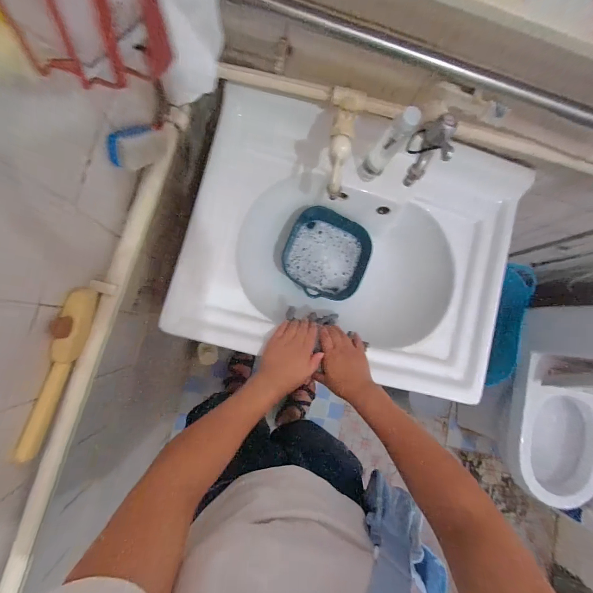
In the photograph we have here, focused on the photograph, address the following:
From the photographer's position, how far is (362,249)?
0.684 m

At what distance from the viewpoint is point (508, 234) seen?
607mm

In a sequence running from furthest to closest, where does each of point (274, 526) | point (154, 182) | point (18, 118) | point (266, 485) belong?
point (154, 182) > point (266, 485) > point (274, 526) > point (18, 118)

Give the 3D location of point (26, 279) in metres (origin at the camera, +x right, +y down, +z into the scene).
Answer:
(-0.260, -0.017, 0.290)

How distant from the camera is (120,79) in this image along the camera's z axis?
20.6cm

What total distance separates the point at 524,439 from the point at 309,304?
0.954 m

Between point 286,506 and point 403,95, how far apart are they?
2.026ft

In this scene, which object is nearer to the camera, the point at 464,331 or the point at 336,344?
the point at 336,344

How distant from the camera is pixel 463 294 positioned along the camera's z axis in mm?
611

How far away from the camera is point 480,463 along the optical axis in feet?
4.552

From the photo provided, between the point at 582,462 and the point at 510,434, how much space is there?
0.287 m

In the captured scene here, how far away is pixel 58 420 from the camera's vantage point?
36.0cm

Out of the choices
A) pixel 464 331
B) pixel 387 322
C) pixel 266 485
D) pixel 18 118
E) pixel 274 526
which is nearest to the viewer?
pixel 18 118

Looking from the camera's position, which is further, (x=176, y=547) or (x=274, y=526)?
(x=274, y=526)

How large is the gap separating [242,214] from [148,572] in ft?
1.627

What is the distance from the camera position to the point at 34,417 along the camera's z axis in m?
0.340

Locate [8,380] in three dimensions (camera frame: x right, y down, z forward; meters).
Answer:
(-0.284, 0.082, 0.297)

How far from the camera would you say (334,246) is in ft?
2.279

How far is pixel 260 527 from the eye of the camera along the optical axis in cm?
29.5

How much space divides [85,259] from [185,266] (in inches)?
6.66

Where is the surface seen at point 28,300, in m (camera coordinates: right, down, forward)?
(-0.266, 0.004, 0.300)

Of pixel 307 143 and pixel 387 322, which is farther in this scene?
pixel 387 322

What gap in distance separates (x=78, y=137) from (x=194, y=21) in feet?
0.777
